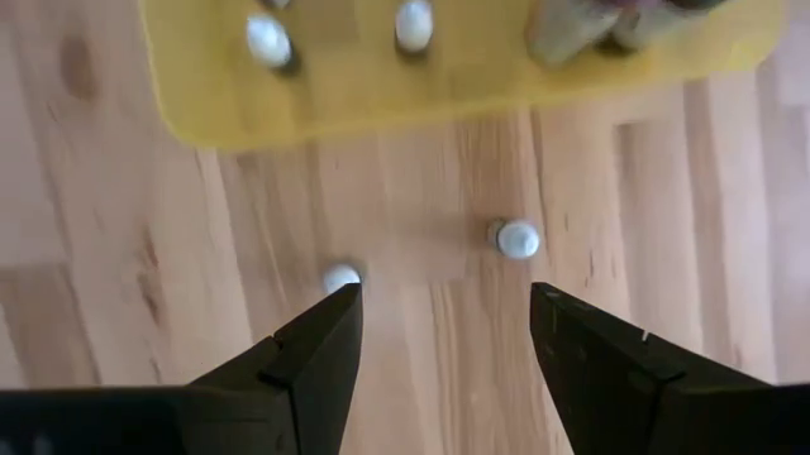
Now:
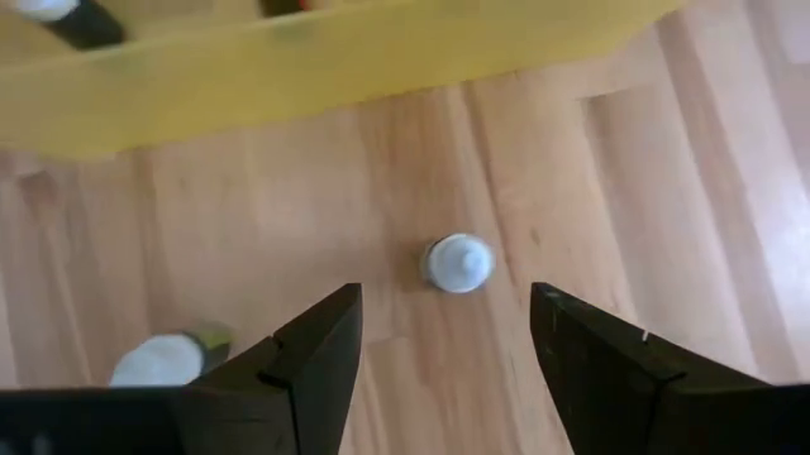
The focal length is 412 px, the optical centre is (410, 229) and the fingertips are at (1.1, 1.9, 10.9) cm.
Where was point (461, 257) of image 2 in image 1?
[522, 241]
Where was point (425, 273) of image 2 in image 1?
[490, 238]
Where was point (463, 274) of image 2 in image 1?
[520, 249]
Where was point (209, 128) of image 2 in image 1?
[358, 133]
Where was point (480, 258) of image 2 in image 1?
[532, 242]
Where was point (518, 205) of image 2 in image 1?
[557, 197]
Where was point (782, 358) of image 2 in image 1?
[720, 321]
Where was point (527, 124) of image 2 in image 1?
[571, 141]
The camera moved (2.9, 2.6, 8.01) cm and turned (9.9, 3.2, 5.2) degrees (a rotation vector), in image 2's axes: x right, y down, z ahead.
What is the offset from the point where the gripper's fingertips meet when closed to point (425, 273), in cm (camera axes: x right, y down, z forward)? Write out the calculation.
Same point in image 1: (490, 238)
Lens distortion: small
Corrected for the turn = (490, 238) rotated by (-9.9, -3.2, -5.2) degrees = (471, 303)
Shift in x = 471 - 425 = 46 px
Pixels from centre = 471 - 410 = 61 px
Depth = (focal length * move right - pixels from centre * move ahead) / shift = (412 * 2.9 - 61 * 8.01) / 46 = (1194.8 - 488.61) / 46 = 706.19 / 46 = 15.4 cm
Right of the camera = (x - centre x) * depth / focal length = (425 - 410) * 15.4 / 412 = 0.6 cm
Down from the camera = (y - centre y) * depth / focal length = (273 - 229) * 15.4 / 412 = 1.6 cm
From the fingertips = (right, down, depth) - fingertips = (0.6, 1.6, 15.4) - (1.1, 1.9, 10.9) = (-0.5, -0.3, 4.5) cm
Between the fingers? no
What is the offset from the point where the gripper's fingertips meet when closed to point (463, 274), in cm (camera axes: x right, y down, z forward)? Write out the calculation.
Same point in image 1: (520, 249)
Lens distortion: small
Corrected for the turn = (520, 249) rotated by (-9.9, -3.2, -5.2) degrees = (502, 312)
Shift in x = 502 - 463 = 39 px
Pixels from centre = 502 - 410 = 92 px
Depth = (focal length * move right - pixels from centre * move ahead) / shift = (412 * 2.9 - 92 * 8.01) / 39 = (1194.8 - 736.92) / 39 = 457.88 / 39 = 11.7 cm
Right of the camera = (x - centre x) * depth / focal length = (463 - 410) * 11.7 / 412 = 1.5 cm
Down from the camera = (y - centre y) * depth / focal length = (274 - 229) * 11.7 / 412 = 1.3 cm
From the fingertips = (right, down, depth) - fingertips = (1.5, 1.3, 11.7) - (1.1, 1.9, 10.9) = (0.4, -0.6, 0.8) cm
Between the fingers? maybe
